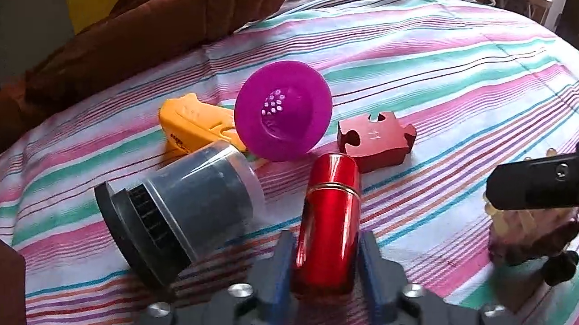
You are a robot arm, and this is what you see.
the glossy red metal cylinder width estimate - 0.025 m.
